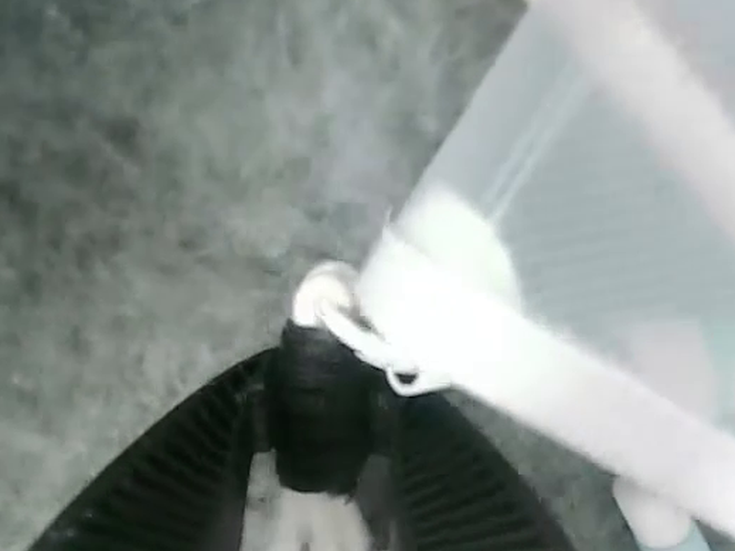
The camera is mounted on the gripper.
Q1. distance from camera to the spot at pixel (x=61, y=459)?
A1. about 12.5 cm

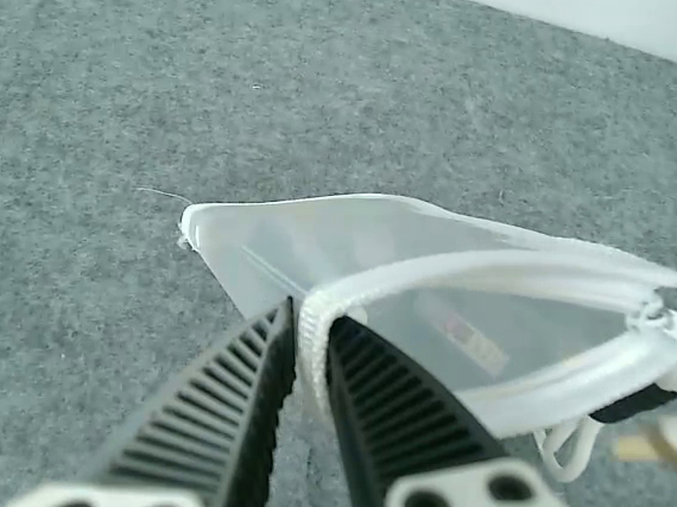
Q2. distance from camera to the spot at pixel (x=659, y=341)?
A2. about 14.8 cm

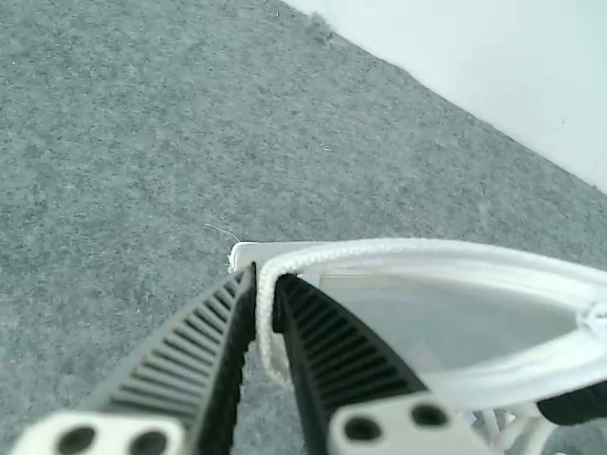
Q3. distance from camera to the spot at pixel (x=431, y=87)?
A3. about 49.5 cm

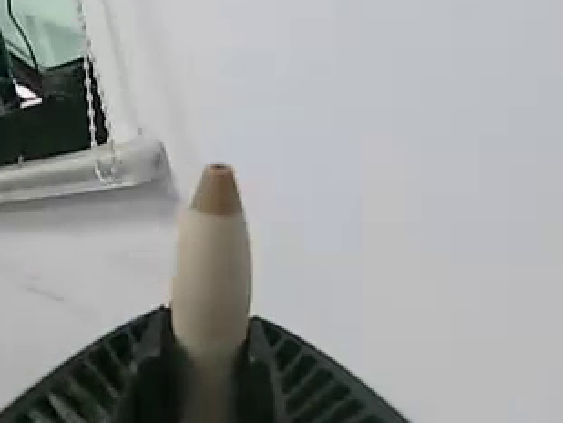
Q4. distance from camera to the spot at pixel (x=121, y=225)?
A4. about 72.2 cm

